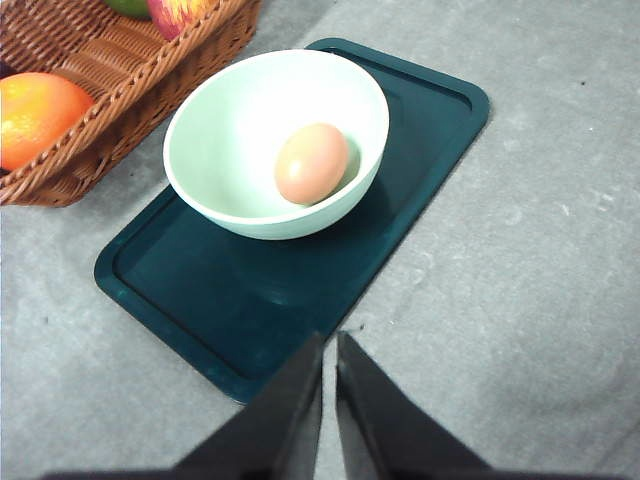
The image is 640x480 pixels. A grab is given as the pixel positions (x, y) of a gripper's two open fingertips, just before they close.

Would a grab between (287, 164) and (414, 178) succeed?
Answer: Yes

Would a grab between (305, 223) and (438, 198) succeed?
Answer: No

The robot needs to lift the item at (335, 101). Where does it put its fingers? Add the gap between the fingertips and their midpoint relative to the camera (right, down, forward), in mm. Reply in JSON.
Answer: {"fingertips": [[170, 202], [287, 161]], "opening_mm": 79, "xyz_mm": [-63, -37, 289]}

